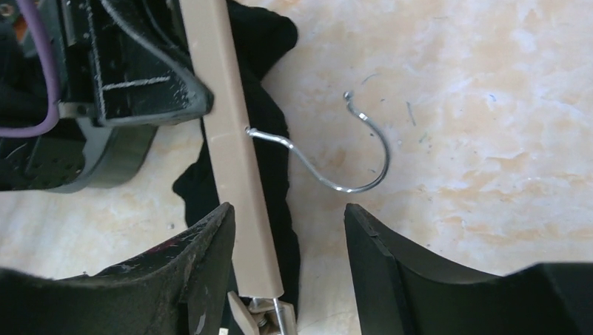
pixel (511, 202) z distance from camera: 23.9 cm
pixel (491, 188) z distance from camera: 24.6 cm
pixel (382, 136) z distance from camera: 28.6 cm
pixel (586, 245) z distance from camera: 21.5 cm
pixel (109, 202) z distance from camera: 39.6 cm
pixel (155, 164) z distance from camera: 38.3 cm
